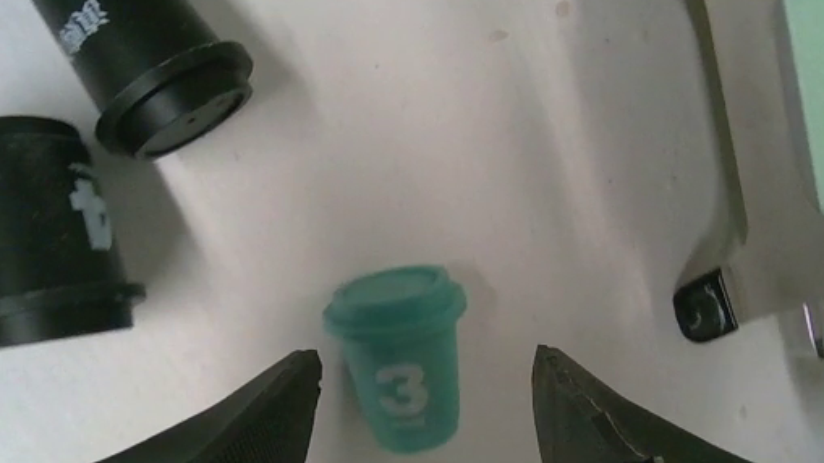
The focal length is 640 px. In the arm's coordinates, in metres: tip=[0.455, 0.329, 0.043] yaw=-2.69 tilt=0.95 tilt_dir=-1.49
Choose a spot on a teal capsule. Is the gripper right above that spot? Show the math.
Teal capsule: at (395, 368)
Where the gripper would land: (401, 367)
Gap right in the picture ≈ 0.000 m
Gap up in the picture ≈ 0.000 m
Picture right, in the arm's axes = (cos(yaw), sin(yaw)) = (cos(-2.69), sin(-2.69)) = (-0.900, -0.436)
Picture up, in the arm's axes = (-sin(yaw), cos(yaw)) = (0.436, -0.900)
Move = gap right × picture right + gap up × picture up = 0.000 × (-0.900, -0.436) + 0.000 × (0.436, -0.900) = (0.000, 0.000) m
Target = tip + move = (0.455, 0.329) + (0.000, 0.000) = (0.455, 0.329) m
Distance to move = √(0.000² + 0.000²) = 0.000 m
Lined up (within 0.02 m)? 0.000 < 0.02, so yes
